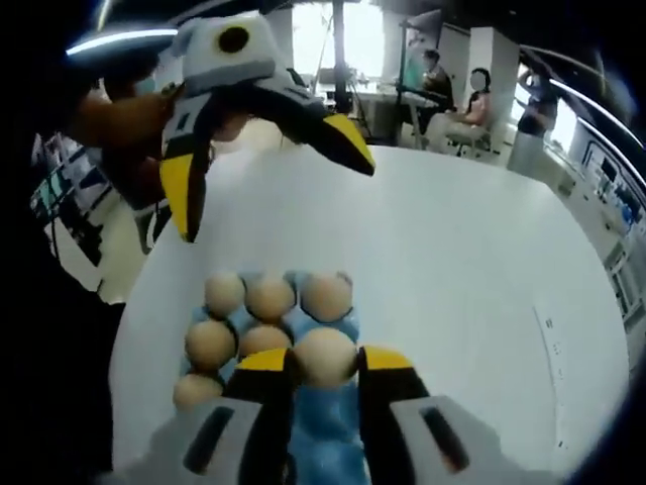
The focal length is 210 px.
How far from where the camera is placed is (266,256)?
0.792 ft

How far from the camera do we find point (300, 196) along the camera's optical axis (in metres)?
0.32

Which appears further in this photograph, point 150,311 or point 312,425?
point 150,311

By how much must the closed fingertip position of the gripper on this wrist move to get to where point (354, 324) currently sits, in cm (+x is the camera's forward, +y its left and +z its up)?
(2.5, -1.1, -0.2)

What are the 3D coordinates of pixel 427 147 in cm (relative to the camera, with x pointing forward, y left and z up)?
(167.8, -96.4, 97.0)

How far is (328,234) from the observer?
26.4 centimetres

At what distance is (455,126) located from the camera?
1384 millimetres

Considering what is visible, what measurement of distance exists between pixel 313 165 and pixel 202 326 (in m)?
0.35

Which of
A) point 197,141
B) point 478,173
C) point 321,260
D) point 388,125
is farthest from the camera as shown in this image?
point 388,125

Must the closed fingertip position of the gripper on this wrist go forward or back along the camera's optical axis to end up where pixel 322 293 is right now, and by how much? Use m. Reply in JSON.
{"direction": "forward", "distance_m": 0.032}

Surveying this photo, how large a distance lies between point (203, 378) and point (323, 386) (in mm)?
89

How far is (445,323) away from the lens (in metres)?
0.18

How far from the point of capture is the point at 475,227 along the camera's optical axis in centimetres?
27.6

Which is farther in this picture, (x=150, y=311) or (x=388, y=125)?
(x=388, y=125)

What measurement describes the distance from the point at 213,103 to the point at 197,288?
0.19m

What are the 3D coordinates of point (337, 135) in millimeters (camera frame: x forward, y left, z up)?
(115, -7, 69)

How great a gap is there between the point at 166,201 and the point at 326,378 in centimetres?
74.5

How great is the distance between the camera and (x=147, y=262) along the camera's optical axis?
236mm

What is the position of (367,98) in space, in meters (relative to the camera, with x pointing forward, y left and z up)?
(1.448, -0.359, 1.282)

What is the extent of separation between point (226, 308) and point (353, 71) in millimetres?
3125

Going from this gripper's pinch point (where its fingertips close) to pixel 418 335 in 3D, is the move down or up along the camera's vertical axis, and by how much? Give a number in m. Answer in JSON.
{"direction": "down", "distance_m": 0.026}

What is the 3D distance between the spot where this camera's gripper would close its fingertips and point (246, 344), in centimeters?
6.6

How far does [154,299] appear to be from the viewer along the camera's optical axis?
0.642 ft

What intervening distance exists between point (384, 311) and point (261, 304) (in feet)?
0.37

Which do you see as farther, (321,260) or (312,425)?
(321,260)

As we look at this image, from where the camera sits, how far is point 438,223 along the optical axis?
0.28 metres

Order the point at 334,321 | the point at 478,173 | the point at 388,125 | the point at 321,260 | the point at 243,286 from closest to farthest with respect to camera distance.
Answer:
the point at 334,321
the point at 243,286
the point at 321,260
the point at 478,173
the point at 388,125
